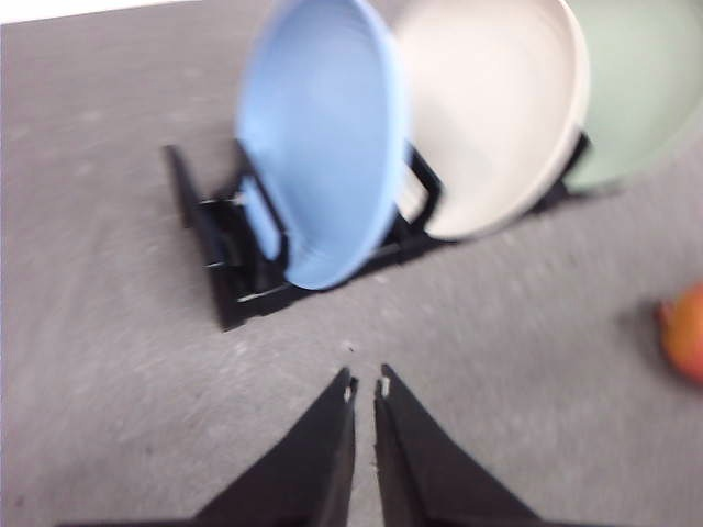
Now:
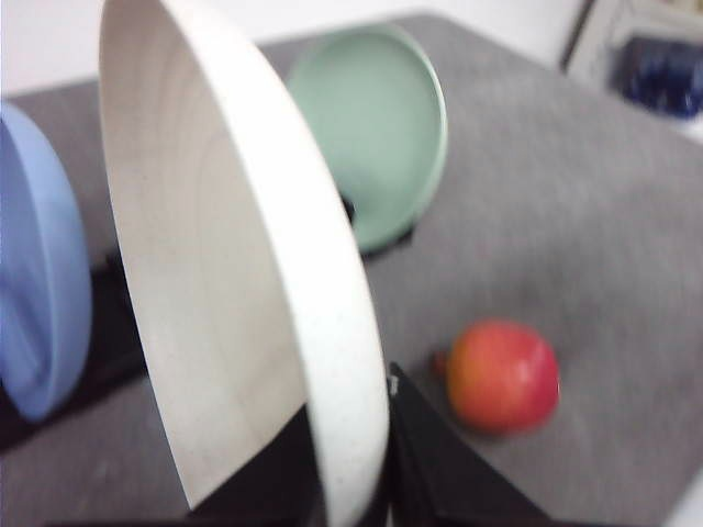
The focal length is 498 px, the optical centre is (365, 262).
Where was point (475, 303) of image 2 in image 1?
[686, 264]
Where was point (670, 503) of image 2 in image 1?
out of view
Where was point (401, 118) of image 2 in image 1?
[657, 61]
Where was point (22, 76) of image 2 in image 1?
out of view
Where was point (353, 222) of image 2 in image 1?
[579, 161]
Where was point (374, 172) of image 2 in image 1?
[608, 114]
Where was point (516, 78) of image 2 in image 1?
out of view
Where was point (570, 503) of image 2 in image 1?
out of view
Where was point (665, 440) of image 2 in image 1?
out of view
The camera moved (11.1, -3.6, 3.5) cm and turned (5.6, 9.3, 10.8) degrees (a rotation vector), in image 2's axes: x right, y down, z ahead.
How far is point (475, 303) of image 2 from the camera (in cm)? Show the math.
In image 1: (686, 264)
Lens distortion: small
Corrected for the turn = (686, 264) rotated by (-5.6, -9.3, -10.8) degrees = (581, 262)
Disparity in x = 581 - 475 = 106 px
Pixels from centre = 581 - 365 = 216 px
Depth = (focal length * move right - pixels from centre * move ahead) / disparity = (498 * 11.1 - 216 * 3.5) / 106 = (5527.8 - 756) / 106 = 4771.8 / 106 = 45.0 cm
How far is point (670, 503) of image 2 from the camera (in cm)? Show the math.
In image 1: out of view, so can't triangulate
Estimated depth ~ 35.0 cm
